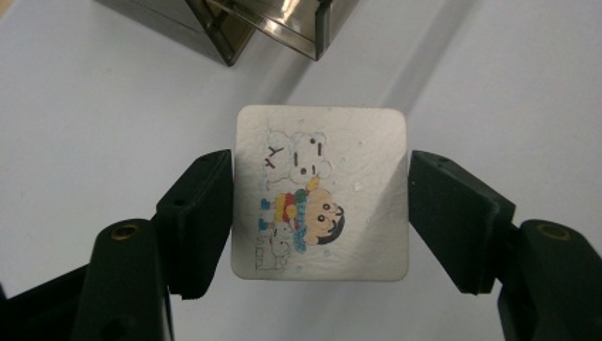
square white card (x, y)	(355, 142)
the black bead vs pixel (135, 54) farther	no black bead in view
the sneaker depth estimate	can't see any sneaker
